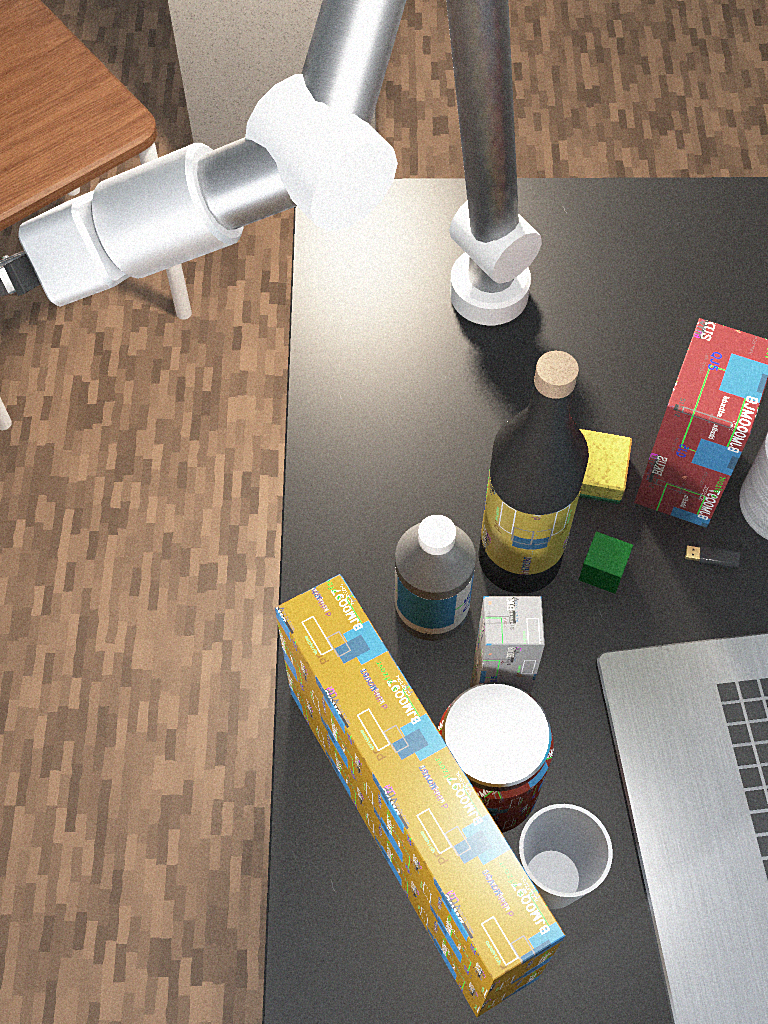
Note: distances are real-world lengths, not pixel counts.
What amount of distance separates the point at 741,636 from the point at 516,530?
0.774 ft

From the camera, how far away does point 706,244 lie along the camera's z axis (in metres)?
1.363

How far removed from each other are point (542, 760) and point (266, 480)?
1.295 m

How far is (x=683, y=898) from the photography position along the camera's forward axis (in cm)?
103.0

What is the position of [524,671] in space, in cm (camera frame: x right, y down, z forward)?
(10.8, 12.3, 99.5)

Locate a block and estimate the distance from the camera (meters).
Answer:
(605, 562), 1.146 meters

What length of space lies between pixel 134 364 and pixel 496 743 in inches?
59.34

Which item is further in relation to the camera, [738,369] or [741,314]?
[741,314]

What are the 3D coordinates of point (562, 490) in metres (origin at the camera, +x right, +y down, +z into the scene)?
(0.139, -0.017, 1.010)

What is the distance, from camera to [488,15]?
959 mm

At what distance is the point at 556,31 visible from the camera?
8.892 ft

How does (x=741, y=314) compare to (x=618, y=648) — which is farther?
(x=741, y=314)

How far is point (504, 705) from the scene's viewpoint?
3.222 feet

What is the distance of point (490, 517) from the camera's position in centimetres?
109.0

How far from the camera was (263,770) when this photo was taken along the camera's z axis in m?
1.954

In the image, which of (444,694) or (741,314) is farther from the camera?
(741,314)

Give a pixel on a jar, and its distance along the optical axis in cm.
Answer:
[500, 747], 96.6 cm

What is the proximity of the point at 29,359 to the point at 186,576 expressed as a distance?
0.532 metres

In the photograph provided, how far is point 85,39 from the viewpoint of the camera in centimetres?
270.3
